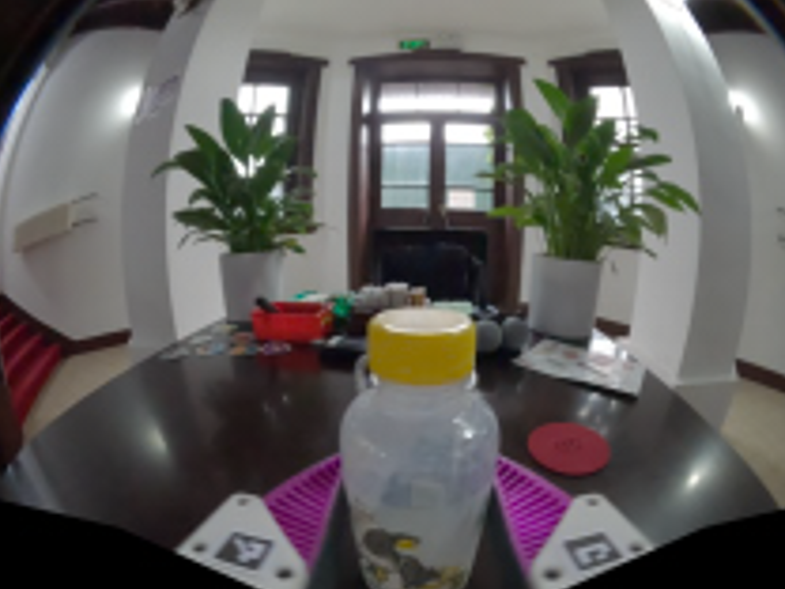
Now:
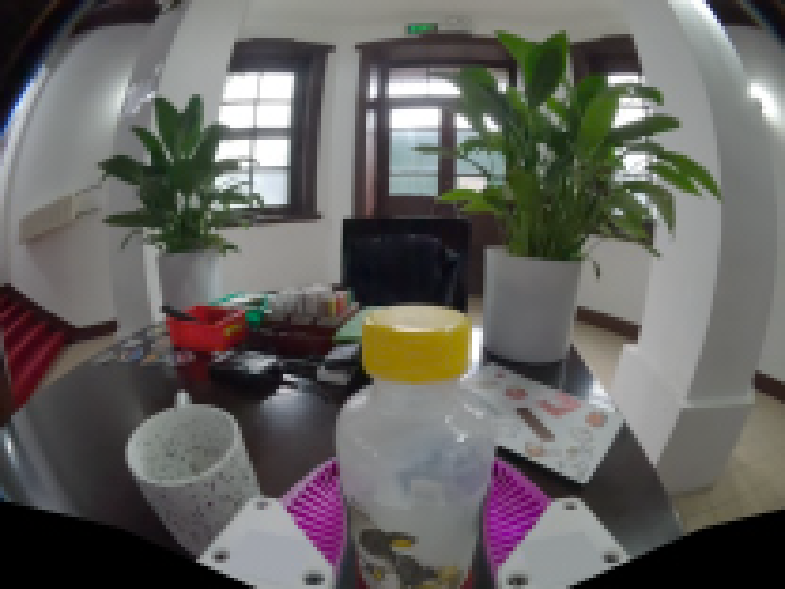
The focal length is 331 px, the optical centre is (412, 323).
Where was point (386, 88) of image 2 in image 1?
[378, 103]
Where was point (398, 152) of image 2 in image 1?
[389, 166]
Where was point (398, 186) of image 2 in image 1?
[390, 199]
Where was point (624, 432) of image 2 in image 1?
[647, 374]
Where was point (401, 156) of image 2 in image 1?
[393, 170]
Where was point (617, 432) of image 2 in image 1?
[643, 374]
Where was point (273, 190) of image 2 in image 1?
hidden
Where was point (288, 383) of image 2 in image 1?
hidden
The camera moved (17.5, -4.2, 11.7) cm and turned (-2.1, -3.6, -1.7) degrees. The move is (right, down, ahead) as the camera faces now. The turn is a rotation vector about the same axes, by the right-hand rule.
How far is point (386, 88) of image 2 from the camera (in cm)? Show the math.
Same point in image 1: (378, 103)
Lens distortion: too large to triangulate
Depth ≈ 305.1 cm
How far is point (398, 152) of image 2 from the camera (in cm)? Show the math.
Same point in image 1: (389, 166)
Lens distortion: too large to triangulate
Depth ≈ 333.2 cm
